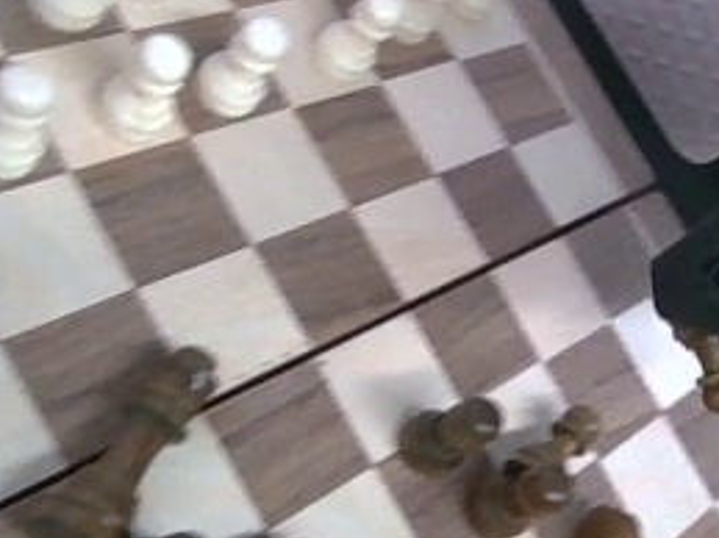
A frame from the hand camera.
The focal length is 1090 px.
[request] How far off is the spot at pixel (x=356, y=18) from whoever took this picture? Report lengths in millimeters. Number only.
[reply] 277
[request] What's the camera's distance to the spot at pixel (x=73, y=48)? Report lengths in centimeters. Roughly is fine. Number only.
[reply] 26
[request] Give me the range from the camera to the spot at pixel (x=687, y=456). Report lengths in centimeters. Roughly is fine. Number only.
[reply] 30
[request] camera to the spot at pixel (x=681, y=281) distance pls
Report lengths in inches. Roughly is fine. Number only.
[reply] 10
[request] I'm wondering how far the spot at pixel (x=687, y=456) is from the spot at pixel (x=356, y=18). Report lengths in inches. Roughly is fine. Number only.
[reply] 6
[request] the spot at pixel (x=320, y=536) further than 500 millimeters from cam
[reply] No.
